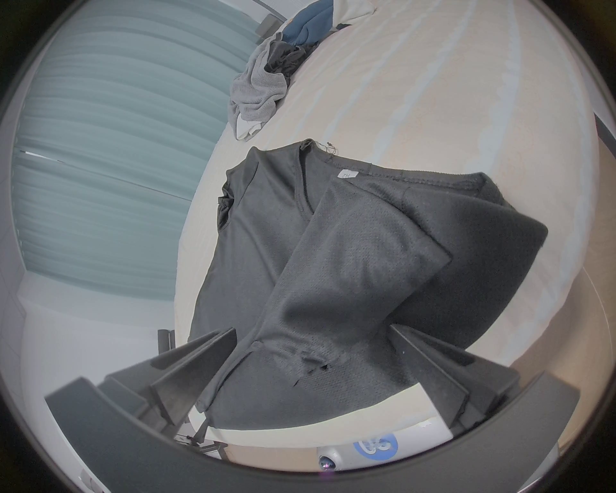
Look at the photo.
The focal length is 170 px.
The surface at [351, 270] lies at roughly 10.2 cm from the camera.
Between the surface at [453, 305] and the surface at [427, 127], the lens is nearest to the surface at [453, 305].
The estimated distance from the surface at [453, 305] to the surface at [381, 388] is 6.1 cm.
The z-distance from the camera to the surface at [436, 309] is 7.0 cm.
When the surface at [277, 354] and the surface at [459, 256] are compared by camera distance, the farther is the surface at [277, 354].
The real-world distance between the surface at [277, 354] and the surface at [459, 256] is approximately 14.4 cm.
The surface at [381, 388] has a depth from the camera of 7.4 cm.
